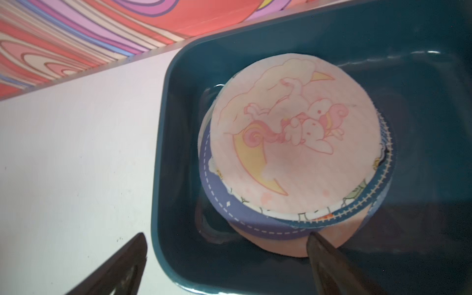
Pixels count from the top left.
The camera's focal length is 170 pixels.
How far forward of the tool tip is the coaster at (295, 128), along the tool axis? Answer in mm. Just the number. 110
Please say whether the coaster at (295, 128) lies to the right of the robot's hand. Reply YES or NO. YES
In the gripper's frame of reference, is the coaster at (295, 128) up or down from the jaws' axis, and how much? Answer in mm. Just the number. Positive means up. 24
